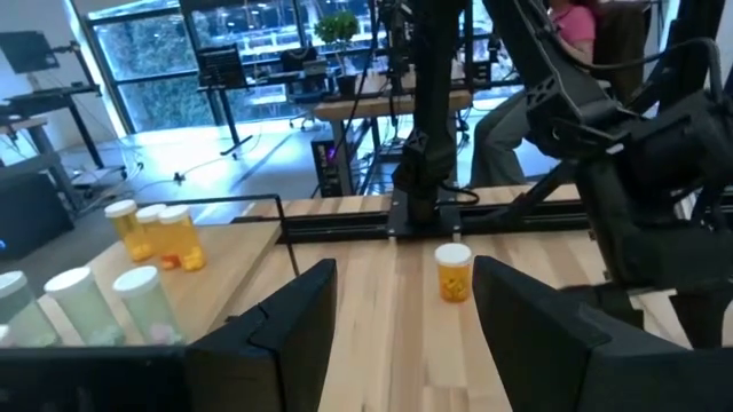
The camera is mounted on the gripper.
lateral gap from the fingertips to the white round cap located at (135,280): Left 16.1cm
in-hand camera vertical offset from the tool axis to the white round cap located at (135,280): Down 6.9cm
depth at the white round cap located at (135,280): 23.6cm
